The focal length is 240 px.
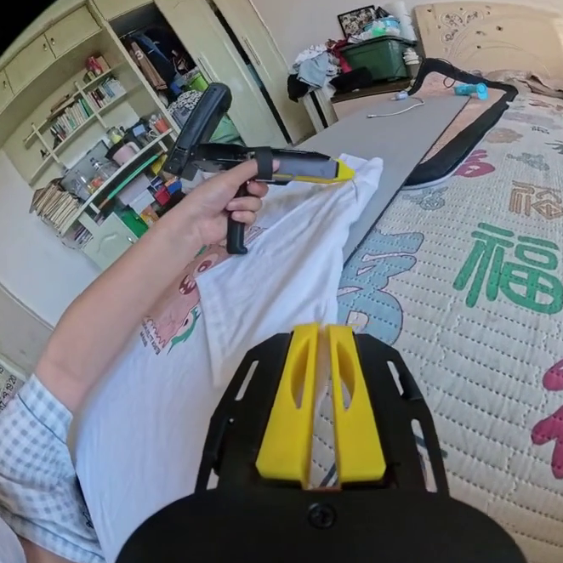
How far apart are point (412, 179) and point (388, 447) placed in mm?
318

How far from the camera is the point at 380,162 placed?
1.010ft

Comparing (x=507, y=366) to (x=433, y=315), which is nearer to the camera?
(x=507, y=366)

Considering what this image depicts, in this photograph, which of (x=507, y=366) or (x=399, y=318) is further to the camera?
(x=399, y=318)

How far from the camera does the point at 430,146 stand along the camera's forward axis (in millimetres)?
324

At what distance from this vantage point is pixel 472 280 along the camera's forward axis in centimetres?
14.2

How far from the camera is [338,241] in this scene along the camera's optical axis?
0.224m

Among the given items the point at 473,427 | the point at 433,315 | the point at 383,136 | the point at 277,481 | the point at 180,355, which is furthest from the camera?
the point at 383,136

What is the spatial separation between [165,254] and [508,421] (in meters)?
0.321

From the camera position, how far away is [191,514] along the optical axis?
0.037 m

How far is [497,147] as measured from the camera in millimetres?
254

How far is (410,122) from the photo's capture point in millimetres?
464

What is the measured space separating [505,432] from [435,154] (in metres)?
0.383

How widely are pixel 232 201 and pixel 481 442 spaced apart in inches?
11.72

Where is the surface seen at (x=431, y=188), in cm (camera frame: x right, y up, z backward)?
(17.3, 12.1, -24.5)

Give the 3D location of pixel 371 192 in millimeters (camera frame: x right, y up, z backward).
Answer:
(101, 109, -265)

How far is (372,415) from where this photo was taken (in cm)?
6.2

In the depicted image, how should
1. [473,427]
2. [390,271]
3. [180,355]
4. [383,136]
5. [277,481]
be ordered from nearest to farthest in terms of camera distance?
[277,481], [473,427], [390,271], [180,355], [383,136]

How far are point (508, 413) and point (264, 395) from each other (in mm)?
130

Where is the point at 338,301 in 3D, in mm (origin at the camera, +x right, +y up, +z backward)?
(46, -16, -192)

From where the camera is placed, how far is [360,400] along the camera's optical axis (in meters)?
0.068

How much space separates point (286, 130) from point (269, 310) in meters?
2.425

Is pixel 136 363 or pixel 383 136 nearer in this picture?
pixel 136 363
